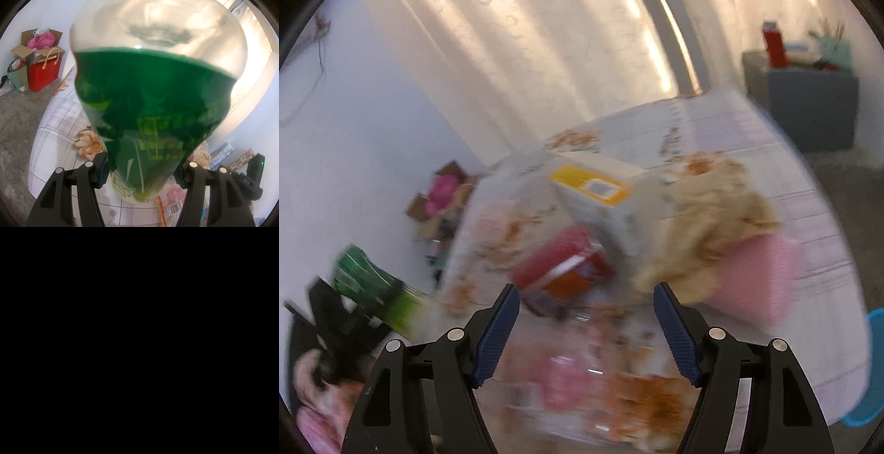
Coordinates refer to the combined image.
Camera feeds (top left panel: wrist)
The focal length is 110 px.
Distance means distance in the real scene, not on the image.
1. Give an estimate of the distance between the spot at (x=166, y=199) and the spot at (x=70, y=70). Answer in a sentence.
The actual distance between the spot at (x=166, y=199) and the spot at (x=70, y=70) is close to 557 millimetres.
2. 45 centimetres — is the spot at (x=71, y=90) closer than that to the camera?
yes
